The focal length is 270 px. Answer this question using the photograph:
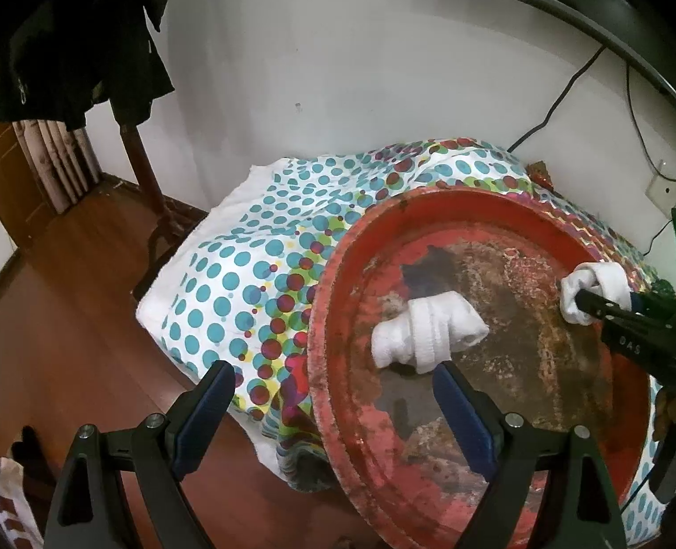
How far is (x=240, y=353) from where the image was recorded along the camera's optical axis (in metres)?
0.31

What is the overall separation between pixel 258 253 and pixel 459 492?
0.34 metres

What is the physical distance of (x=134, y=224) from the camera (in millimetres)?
1163

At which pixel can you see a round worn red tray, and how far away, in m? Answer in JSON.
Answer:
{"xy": [335, 276], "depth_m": 0.163}

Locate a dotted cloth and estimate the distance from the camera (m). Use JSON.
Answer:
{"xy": [229, 272], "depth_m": 0.338}

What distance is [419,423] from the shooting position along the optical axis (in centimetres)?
14.3

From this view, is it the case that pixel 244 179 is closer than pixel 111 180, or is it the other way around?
pixel 244 179

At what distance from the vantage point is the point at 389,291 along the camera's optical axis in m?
0.20

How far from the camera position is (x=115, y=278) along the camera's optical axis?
0.94 m

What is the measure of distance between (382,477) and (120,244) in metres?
1.52

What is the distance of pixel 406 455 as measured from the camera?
0.13 metres

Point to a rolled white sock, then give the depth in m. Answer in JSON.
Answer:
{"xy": [428, 332], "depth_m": 0.141}

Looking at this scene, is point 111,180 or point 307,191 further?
point 111,180

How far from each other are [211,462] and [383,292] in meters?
0.76

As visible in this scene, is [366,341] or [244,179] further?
[244,179]

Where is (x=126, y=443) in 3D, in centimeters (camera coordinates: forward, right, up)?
(5.0, -6.3, -4.9)

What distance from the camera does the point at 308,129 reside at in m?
0.56

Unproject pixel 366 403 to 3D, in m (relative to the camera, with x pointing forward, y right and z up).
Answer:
(0.151, 0.018, -0.077)

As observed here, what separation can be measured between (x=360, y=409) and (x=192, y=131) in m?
0.96

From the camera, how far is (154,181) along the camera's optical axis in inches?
27.80
